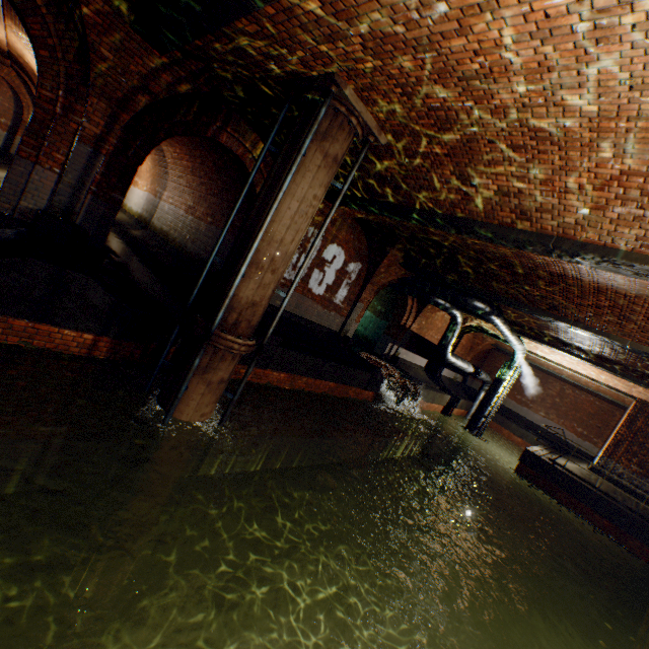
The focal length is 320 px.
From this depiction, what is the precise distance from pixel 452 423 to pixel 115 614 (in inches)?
815

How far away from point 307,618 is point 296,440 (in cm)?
468

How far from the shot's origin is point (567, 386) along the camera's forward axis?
24438mm

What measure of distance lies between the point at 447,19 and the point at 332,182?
292cm

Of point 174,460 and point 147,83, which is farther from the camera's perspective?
point 147,83

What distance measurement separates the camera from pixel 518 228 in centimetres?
553

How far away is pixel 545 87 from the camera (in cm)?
325

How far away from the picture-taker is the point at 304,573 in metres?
9.09

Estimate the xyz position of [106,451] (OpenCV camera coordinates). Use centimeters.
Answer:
(-489, 286, 730)

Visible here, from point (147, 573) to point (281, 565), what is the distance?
353 centimetres

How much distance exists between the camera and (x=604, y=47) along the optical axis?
2.63 meters

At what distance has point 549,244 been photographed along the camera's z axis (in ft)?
17.1

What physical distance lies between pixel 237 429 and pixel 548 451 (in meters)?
17.6

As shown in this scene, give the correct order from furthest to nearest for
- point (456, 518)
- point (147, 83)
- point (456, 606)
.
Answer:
point (456, 518)
point (456, 606)
point (147, 83)

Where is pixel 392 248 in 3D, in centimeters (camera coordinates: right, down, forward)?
(251, -277, 1188)

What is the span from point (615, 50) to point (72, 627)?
1031 centimetres

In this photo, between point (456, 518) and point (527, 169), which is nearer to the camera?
point (527, 169)

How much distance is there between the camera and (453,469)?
18766 mm

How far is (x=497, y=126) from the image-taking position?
13.3ft

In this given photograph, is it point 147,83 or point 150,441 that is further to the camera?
point 147,83

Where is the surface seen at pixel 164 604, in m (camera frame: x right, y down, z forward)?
(-3.25, 5.71, 6.61)

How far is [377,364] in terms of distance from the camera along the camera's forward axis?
54.9 feet

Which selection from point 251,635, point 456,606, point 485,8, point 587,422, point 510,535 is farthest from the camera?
point 587,422
